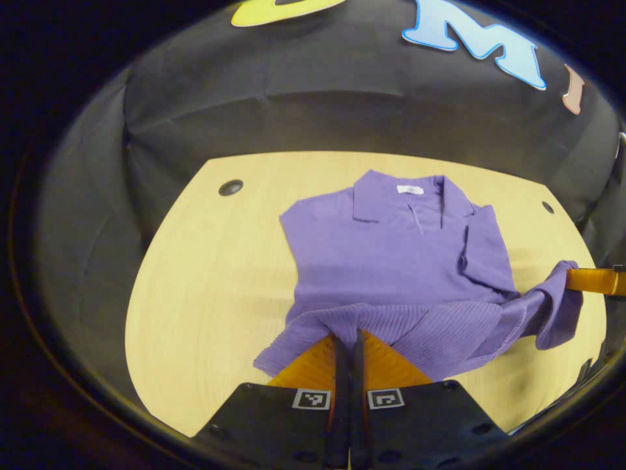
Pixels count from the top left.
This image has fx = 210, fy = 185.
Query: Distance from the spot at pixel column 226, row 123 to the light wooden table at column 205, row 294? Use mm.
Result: My estimate is 508 mm.
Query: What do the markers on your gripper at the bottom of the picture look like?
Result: They are black-and-white square patterns, like small coded tags.
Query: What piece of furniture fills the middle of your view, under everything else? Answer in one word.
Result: Table
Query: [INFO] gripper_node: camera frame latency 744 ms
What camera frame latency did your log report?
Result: 744 ms
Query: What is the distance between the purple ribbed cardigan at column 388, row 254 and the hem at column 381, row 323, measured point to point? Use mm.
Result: Just about 160 mm.
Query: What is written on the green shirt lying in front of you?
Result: The shirt is purple, not green.
